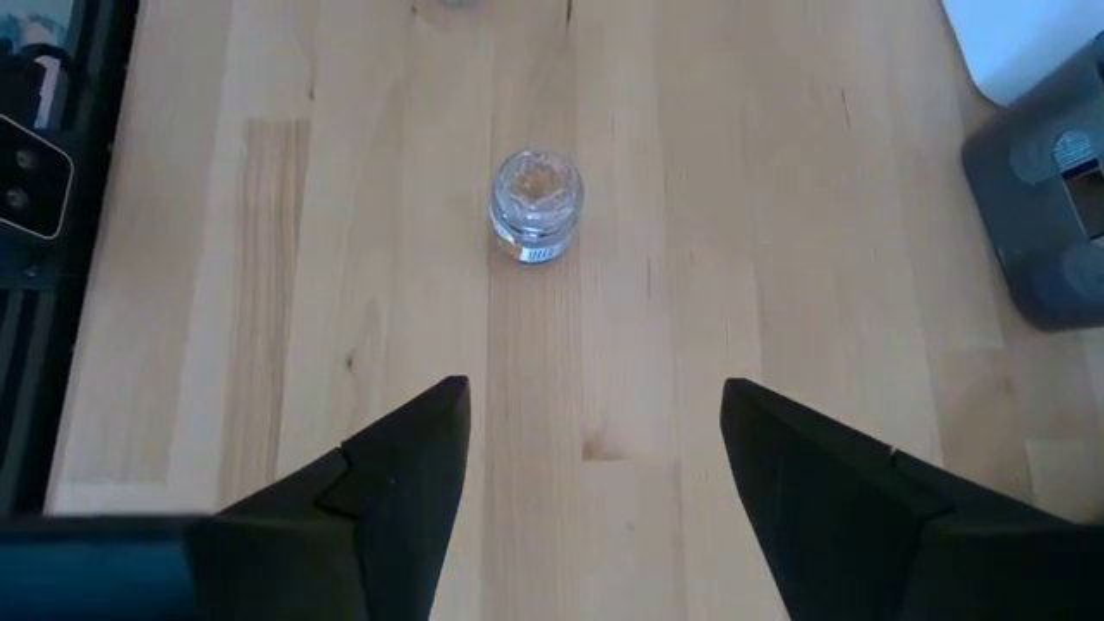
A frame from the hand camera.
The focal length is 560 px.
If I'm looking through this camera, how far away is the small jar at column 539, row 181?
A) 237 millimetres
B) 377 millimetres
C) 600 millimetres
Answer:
A) 237 millimetres
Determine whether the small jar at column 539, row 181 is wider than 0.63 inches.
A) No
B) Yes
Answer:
B) Yes
